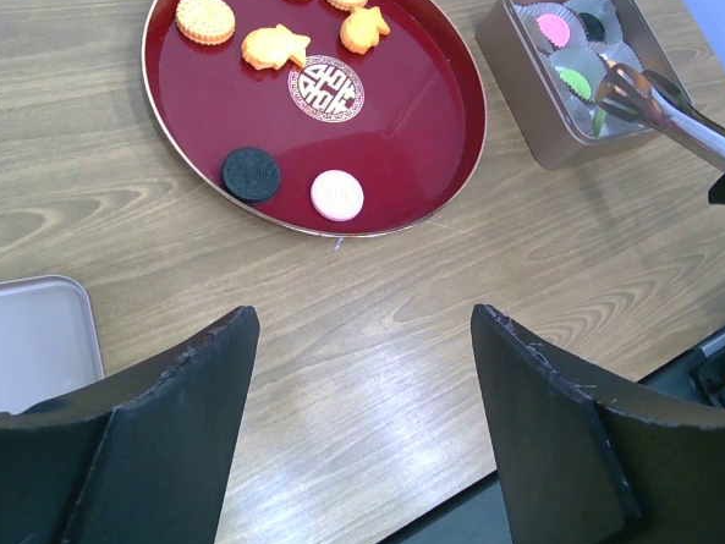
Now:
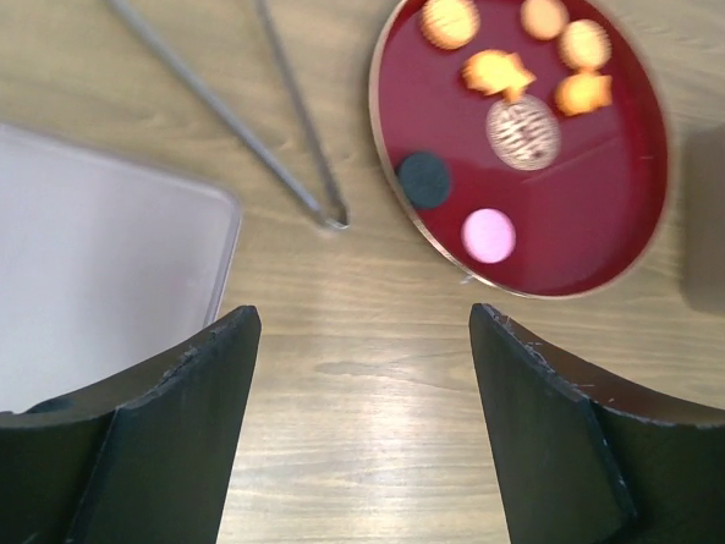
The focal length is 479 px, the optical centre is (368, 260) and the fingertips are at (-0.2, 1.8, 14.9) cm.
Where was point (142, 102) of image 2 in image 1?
out of view
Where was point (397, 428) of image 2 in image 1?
[340, 406]
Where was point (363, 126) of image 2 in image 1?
[170, 153]
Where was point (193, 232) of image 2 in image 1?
[46, 332]
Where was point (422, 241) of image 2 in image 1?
[278, 230]
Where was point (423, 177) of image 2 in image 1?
[250, 172]
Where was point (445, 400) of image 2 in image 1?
[371, 359]
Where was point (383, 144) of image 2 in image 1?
[195, 162]
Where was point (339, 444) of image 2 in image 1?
[292, 449]
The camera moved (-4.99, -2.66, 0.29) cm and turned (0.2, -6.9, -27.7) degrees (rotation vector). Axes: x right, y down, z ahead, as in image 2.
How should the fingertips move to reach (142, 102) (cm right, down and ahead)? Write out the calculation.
Match in image 1: out of view, so can't triangulate
Depth by eye ≈ 32.7 cm
Right of the camera ≈ -15.6 cm
Down from the camera ≈ -10.9 cm
From the fingertips = (right, down, depth) - fingertips = (-15.6, -10.9, 32.7) - (-0.2, 1.8, 14.9) = (-15.4, -12.7, 17.8) cm
If I closed now, would that point be between the fingertips? no
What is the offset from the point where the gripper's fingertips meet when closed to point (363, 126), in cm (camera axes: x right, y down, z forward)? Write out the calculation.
Match in image 1: (170, 153)
Lens distortion: small
Corrected for the turn = (170, 153) rotated by (-0.2, 6.9, 27.7) degrees = (301, 95)
Parallax in x = 301 - 363 = -62 px
Pixels from centre = 301 - 368 = -67 px
Depth = (focal length × move right - pixels from centre × move ahead) / parallax = (479 × (-4.99) - (-67) × 0.29) / (-62) = (-2390.21 - (-19.43)) / (-62) = -2370.78 / (-62) = 38.2 cm
Right of the camera = (x - centre x) × depth / focal length = (363 - 368) × 38.2 / 479 = -0.4 cm
Down from the camera = (y - centre y) × depth / focal length = (126 - 260) × 38.2 / 479 = -10.7 cm
From the fingertips = (right, down, depth) - fingertips = (-0.4, -10.7, 38.2) - (-0.2, 1.8, 14.9) = (-0.2, -12.5, 23.3) cm
If I closed now, would that point be between the fingertips? no
